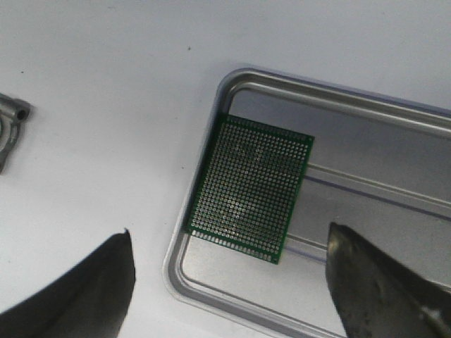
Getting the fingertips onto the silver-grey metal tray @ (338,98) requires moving 6.7 cm to the right, 3.1 cm up and 11.7 cm forward.
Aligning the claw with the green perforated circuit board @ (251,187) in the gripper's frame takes 1.4 cm to the right and 2.1 cm down.
